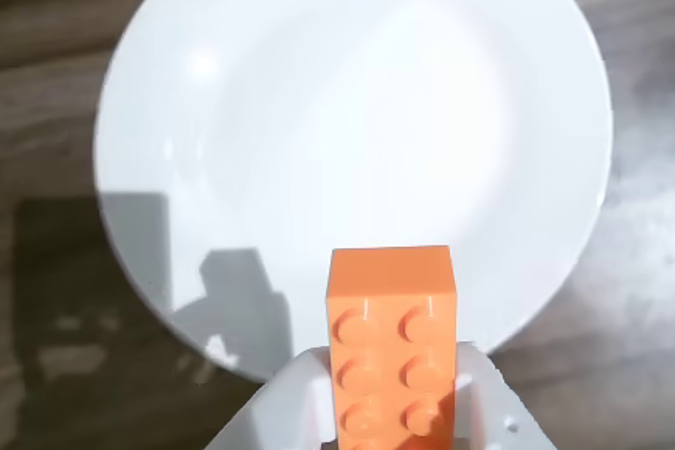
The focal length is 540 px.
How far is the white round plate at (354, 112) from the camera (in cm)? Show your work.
True size ≈ 17.7 cm
Opposite edges: (94, 160), (608, 96)
Size in the image = √((608 − 94)² + (160 − 96)²) = 518 px
Distance from the camera = focal length × true size / size in the image = 540 × 17.7 / 518 = 18.5 cm
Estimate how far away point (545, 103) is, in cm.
18.9
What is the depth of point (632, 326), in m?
0.179
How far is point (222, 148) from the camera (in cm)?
19.7
